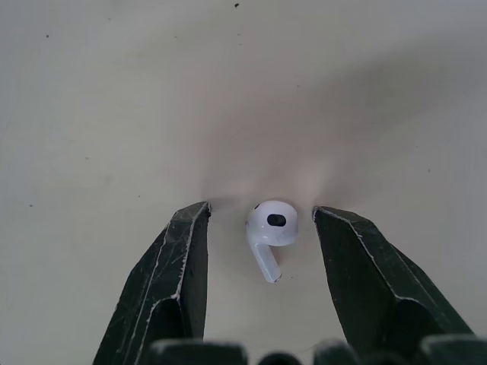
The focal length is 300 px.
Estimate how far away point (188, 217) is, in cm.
8.4
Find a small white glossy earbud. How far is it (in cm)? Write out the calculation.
Position in the image: (271, 222)
Edges: (271, 201), (271, 282)
Apparent size = 282 - 201 = 81 px
Physical size ≈ 3.0 cm
Depth = focal length × physical size / apparent size = 300 × 3.0 / 81 = 11.1 cm
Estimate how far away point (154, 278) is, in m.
0.064
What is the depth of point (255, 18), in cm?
9.1
